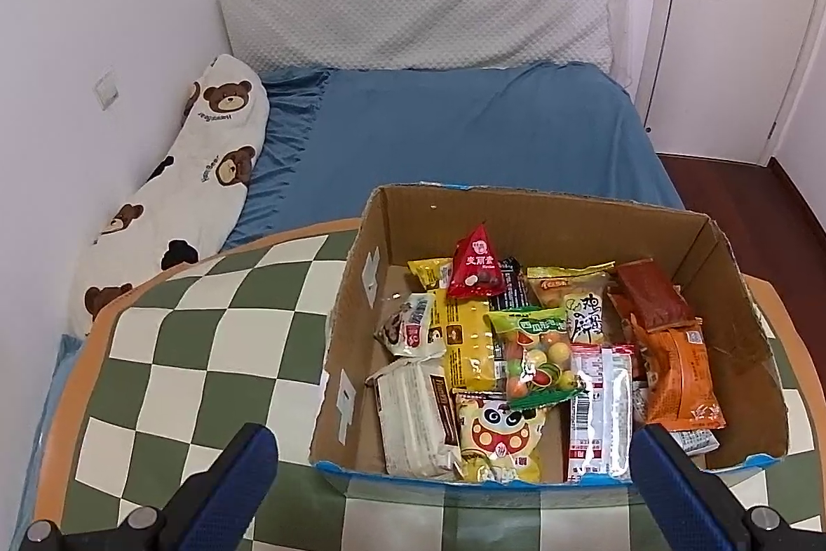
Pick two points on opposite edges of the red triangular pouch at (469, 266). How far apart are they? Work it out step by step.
Actual size ≈ 5.3 cm
Edges: (462, 239), (478, 298)
Size in the image = √((478 − 462)² + (298 − 239)²) = 61 px
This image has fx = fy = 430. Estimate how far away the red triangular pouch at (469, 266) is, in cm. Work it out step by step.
Distance = focal length × actual size ÷ size in the image = 430 × 5.3 ÷ 61 = 37.4 cm
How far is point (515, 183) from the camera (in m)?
1.052
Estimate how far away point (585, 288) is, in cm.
39.3
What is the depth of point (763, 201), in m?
1.683
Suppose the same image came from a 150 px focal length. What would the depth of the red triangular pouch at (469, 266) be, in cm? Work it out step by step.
Distance = focal length × actual size ÷ size in the image = 150 × 5.3 ÷ 61 = 13.0 cm
